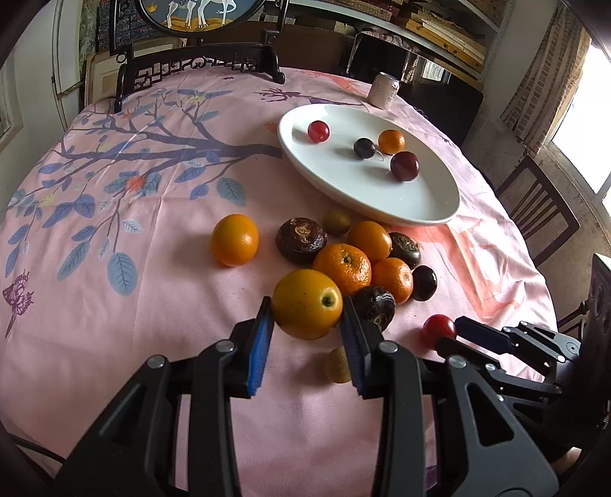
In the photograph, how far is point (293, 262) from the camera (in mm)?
183

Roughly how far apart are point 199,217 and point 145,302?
8.6 cm

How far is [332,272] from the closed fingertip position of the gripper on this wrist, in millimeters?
34

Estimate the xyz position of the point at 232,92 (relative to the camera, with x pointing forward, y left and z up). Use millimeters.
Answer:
(359, 137, 281)

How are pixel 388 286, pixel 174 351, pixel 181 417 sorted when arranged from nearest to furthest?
pixel 181 417 → pixel 174 351 → pixel 388 286

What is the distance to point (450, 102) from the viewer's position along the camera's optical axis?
1.070 m

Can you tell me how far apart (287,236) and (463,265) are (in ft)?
0.675

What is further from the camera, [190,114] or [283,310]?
[190,114]

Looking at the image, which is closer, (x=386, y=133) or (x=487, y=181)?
(x=386, y=133)

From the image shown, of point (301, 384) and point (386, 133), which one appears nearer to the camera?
point (301, 384)

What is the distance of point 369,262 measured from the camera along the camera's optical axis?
169 mm

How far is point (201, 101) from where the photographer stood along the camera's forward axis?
1.059 feet

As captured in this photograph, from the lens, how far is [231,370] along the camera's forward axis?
2.62 inches

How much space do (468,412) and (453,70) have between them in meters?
1.657

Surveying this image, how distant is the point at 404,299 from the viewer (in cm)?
16.7

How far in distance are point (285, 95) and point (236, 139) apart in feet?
0.659

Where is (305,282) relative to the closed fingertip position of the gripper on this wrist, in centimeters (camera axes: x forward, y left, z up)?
(-2.7, 0.0, 1.7)

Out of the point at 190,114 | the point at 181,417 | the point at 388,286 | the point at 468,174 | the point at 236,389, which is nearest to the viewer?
the point at 236,389

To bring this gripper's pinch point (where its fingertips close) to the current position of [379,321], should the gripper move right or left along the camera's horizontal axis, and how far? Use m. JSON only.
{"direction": "right", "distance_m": 0.051}

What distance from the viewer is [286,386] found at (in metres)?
0.128

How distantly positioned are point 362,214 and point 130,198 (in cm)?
22.9

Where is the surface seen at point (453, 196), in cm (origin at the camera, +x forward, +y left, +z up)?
(26.3, -19.5, 6.1)

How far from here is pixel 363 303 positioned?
0.473ft

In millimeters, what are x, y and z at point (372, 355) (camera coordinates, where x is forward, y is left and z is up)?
(72, -23, -39)

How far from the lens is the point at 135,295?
0.446 ft

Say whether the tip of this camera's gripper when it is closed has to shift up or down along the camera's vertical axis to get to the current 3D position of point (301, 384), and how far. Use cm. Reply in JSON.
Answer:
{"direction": "down", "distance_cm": 5.6}
